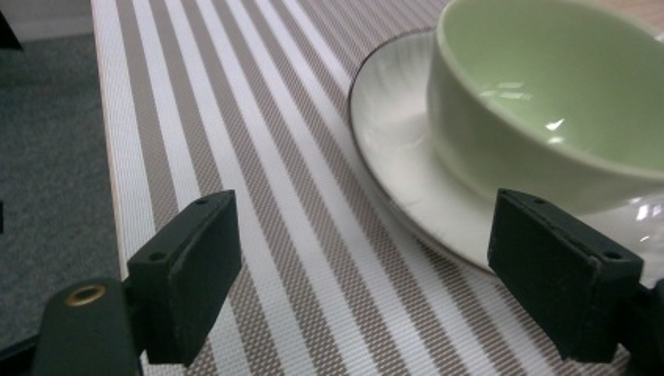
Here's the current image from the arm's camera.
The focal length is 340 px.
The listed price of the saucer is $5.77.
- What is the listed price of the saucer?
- The listed price of the saucer is $5.77.
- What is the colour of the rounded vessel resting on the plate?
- The vessel is pale green.
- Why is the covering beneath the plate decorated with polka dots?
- It has stripes, not polka dots.
- What is the true 3D distance from the small white plate located at (400, 157) to the green bowl located at (548, 94)? Answer in a sentence.
- I get 9.4 cm.
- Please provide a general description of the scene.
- A rounded vessel rests on a plate, which stands on a patterned table covering. The dark jaws of a gripper extend into the lower part of the view, and a grey floor is visible beyond the edge of the table.
- Between the green bowl located at (548, 94) and point (467, 88), which is further from where the shot was taken? Tell me briefly.
- The green bowl located at (548, 94), I'd say.
- Nearer to camera: point (168, 298), or point (594, 19)? Answer in a sentence.
- It's point (168, 298).
